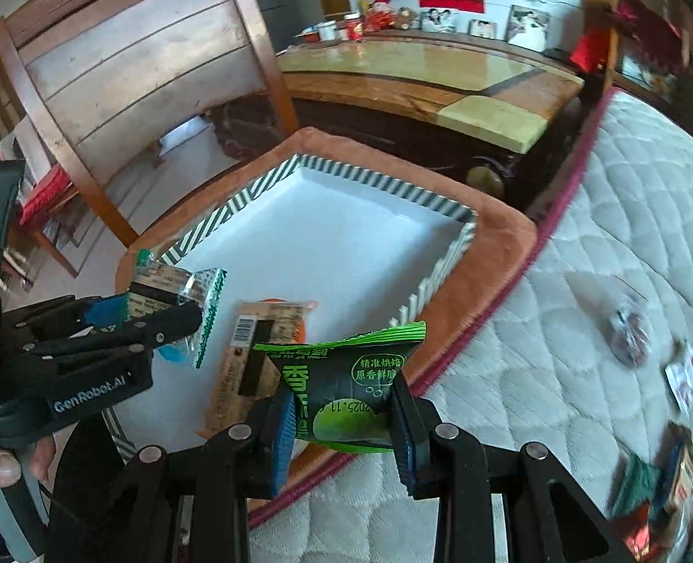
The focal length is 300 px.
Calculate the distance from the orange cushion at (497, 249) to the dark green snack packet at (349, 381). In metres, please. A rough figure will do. 0.21 m
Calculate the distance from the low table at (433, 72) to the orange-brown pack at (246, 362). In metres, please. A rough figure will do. 0.79 m
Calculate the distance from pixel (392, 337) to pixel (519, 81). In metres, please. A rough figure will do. 0.84 m
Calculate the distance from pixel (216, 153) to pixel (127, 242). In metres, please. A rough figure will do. 1.47 m
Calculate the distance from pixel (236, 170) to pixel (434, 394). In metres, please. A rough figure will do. 0.41 m
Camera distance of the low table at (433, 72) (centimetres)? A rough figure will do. 62 cm
